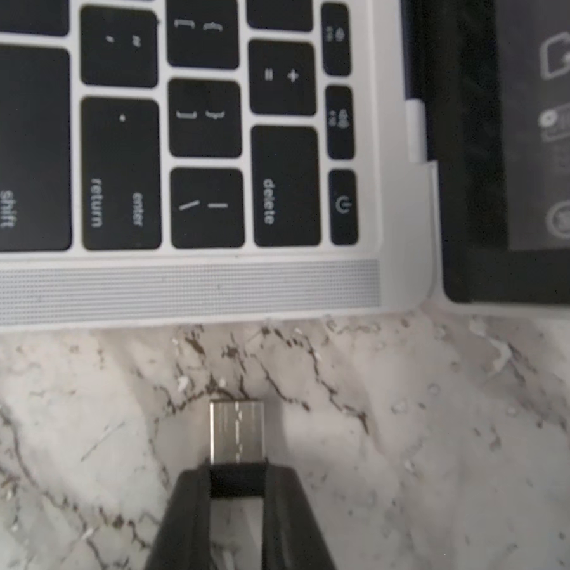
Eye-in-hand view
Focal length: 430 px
### the wireless mouse receiver broader than 0.026 m
Reply YES or NO.
NO

